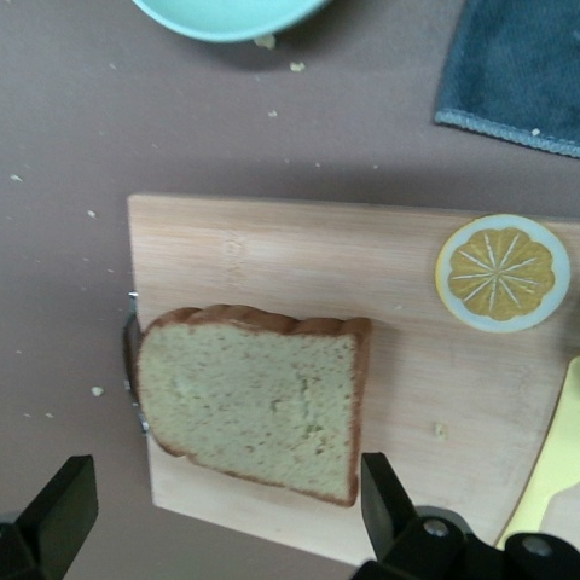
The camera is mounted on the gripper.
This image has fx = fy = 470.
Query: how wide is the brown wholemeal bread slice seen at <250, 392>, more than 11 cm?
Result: yes
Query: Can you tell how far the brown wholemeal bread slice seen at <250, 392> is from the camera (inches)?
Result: ~10.9 in
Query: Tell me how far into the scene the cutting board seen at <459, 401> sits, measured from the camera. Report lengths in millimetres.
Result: ~253 mm
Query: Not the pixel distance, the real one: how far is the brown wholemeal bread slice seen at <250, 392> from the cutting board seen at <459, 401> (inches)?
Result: ~4.6 in
